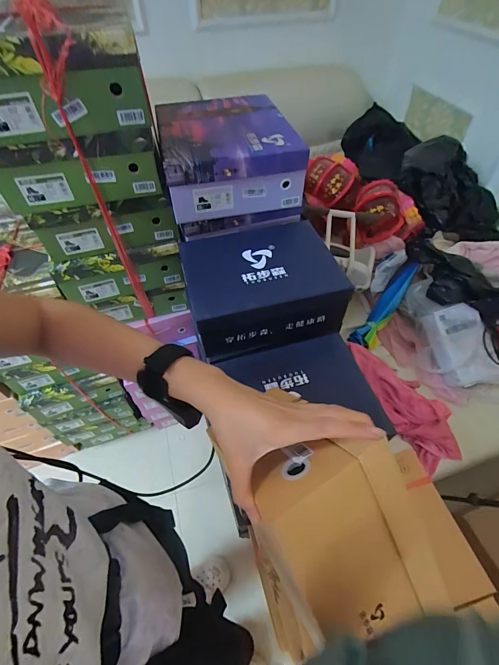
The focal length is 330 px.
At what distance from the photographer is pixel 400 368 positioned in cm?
109.2

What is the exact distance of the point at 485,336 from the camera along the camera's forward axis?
97.0 centimetres

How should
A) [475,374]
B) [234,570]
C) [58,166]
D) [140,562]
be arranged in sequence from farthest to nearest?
[234,570] → [475,374] → [58,166] → [140,562]

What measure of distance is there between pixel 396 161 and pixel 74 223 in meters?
1.253

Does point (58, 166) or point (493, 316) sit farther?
point (493, 316)

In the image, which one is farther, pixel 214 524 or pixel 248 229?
pixel 214 524

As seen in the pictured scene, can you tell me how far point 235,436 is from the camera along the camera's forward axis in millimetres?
284

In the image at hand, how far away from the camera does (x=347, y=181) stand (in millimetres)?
1414

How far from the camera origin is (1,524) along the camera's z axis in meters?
0.200

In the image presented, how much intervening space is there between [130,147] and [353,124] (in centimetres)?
133.7

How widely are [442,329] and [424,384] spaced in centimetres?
18.1

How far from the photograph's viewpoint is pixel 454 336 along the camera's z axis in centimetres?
98.1

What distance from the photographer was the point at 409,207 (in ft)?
3.918

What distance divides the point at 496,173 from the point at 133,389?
170.9 centimetres

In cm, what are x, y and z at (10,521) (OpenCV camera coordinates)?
(-15.2, 12.0, 20.7)

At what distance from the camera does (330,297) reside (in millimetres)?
579

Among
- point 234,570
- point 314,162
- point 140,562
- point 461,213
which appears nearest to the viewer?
point 140,562

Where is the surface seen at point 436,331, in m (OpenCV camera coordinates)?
(0.580, -0.003, 1.011)

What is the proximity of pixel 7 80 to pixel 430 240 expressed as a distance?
1.285m

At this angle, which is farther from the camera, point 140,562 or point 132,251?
point 132,251

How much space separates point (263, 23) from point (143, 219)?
1.295m

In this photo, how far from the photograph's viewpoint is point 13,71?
43.6 centimetres

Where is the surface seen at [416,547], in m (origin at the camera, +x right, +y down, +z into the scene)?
(0.283, 0.365, 0.554)
